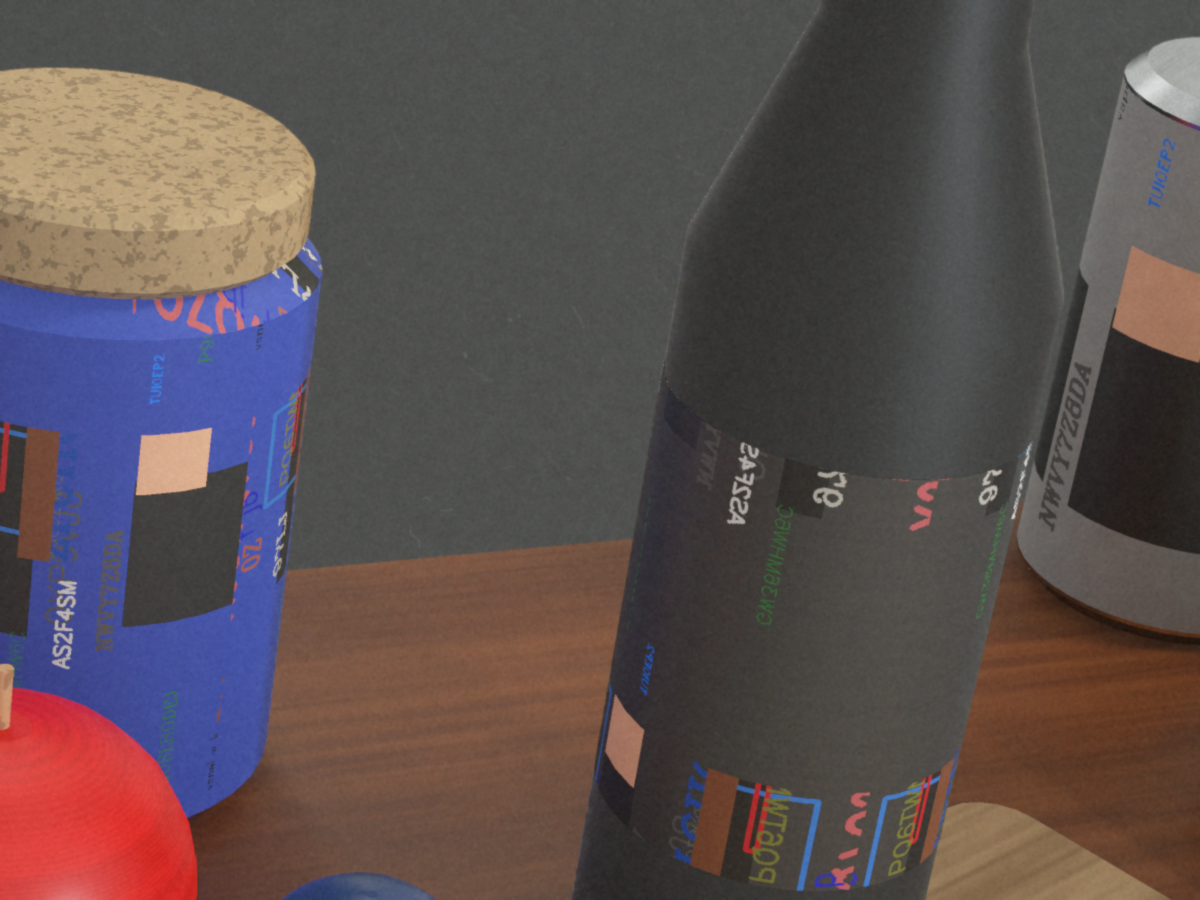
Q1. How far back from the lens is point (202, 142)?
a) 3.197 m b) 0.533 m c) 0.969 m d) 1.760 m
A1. b) 0.533 m

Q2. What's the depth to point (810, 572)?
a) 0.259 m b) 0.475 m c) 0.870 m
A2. b) 0.475 m

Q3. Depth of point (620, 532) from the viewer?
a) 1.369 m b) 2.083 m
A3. b) 2.083 m

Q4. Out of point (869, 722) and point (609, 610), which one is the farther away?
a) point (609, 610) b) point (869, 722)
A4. a) point (609, 610)

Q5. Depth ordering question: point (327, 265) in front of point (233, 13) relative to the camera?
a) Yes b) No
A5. a) Yes

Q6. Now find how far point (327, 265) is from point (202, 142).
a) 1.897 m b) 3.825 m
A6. a) 1.897 m

